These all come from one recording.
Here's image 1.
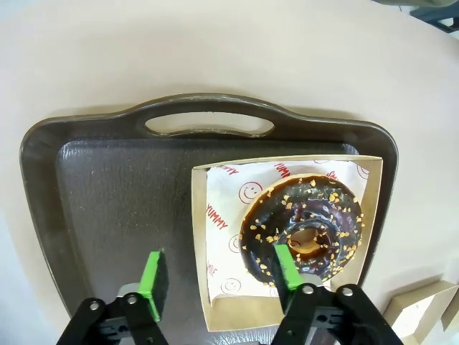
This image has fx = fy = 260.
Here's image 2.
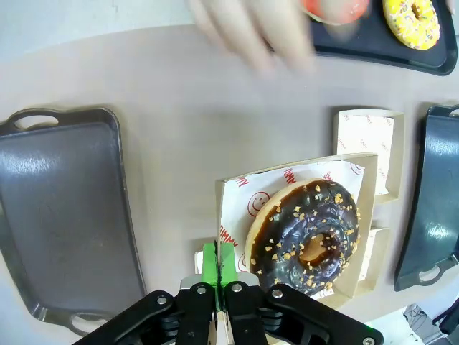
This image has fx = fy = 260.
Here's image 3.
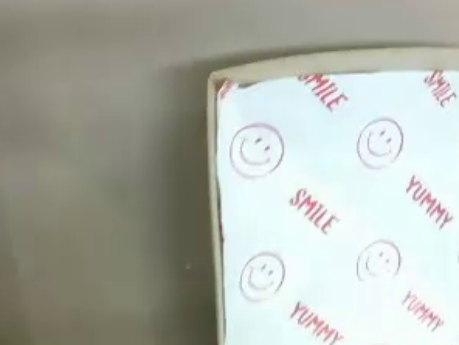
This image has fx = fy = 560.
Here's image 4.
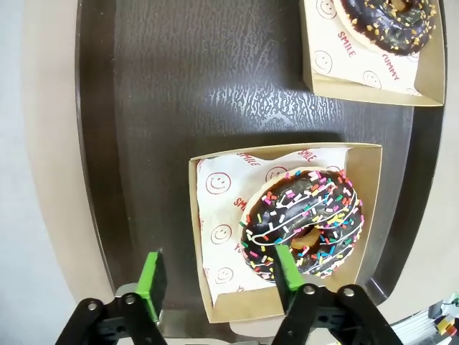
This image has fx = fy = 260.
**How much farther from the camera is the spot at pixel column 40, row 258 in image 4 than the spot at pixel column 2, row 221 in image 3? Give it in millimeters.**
39 mm

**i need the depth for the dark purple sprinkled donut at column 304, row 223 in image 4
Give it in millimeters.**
About 165 mm

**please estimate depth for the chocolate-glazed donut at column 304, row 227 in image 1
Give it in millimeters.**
About 166 mm

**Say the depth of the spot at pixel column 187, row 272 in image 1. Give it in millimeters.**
About 224 mm

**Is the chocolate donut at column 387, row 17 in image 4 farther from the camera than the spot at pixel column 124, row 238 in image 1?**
No

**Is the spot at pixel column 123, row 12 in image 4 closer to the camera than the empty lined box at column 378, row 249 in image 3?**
Yes

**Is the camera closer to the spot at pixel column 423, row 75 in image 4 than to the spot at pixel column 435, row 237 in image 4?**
Yes

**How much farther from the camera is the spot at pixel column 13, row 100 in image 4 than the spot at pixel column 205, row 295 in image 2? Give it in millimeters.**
65 mm

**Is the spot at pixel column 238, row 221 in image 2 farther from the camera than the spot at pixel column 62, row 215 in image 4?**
No

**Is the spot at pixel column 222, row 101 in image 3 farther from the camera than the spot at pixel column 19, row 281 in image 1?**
No

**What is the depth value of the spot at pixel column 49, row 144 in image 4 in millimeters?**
About 177 mm

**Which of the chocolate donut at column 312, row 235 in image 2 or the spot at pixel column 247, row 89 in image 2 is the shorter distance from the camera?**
The chocolate donut at column 312, row 235 in image 2

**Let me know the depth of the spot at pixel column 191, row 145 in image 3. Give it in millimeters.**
About 185 mm

